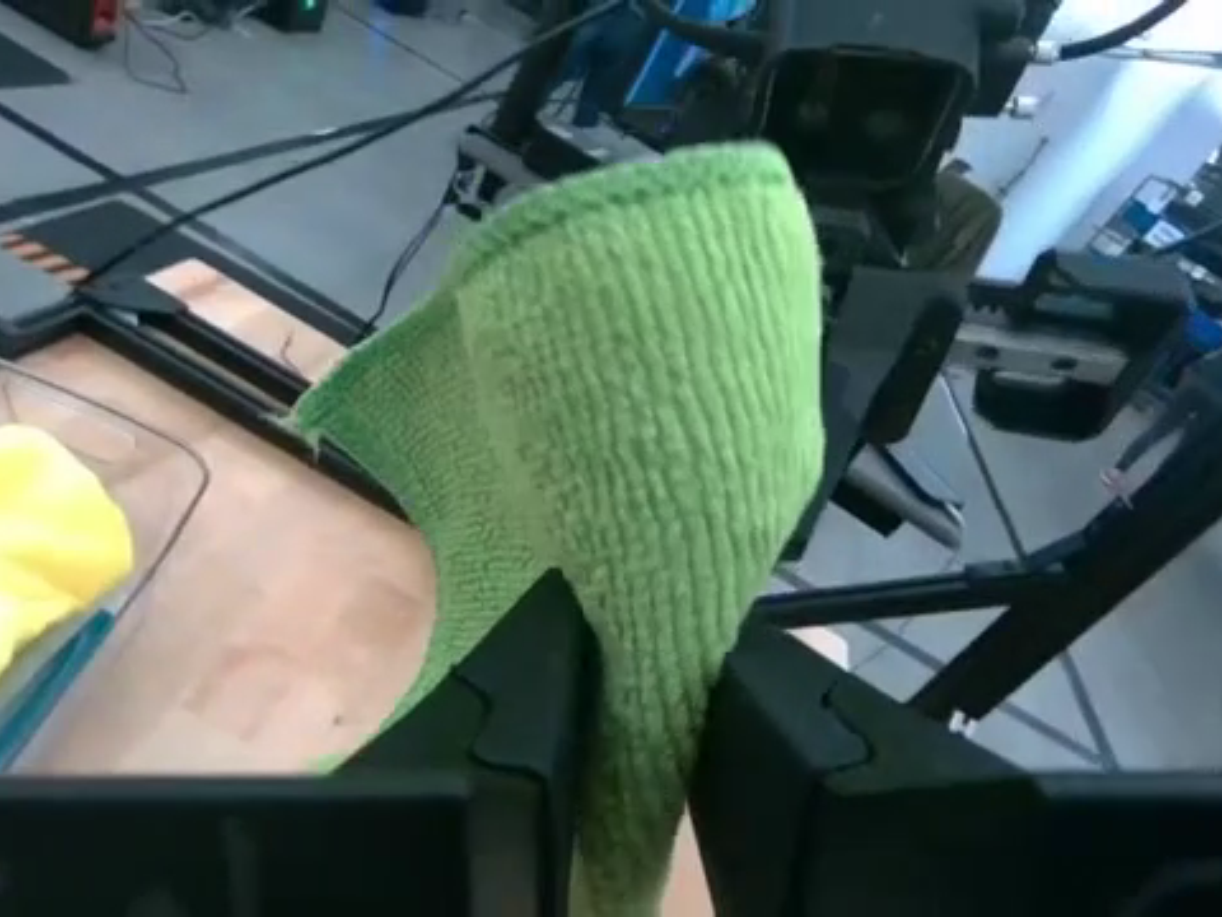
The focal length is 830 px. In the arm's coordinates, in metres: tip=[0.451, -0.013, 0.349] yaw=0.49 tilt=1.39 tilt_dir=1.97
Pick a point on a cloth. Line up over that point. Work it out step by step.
Cloth: pixel (619, 357)
Going straight down, the gripper lands at: (625, 608)
Error right in the picture ≈ -0.020 m
Error up in the picture ≈ -0.003 m
Picture right, in the arm's axes = (cos(yaw), sin(yaw)) = (cos(0.49), sin(0.49)) = (0.882, 0.471)
Picture up, in the arm's axes = (-sin(yaw), cos(yaw)) = (-0.471, 0.882)
Move = error right × picture right + error up × picture up = -0.020 × (0.882, 0.471) + (-0.003) × (-0.471, 0.882) = (-0.016, -0.012) m
New position = tip + move = (0.451, -0.013) + (-0.016, -0.012) = (0.435, -0.025) m
Distance to move = √((-0.016)² + (-0.012)²) = 0.02000 m
Lined up before moving (within 0.02 m)? 0.02000 ≥ 0.02, so no
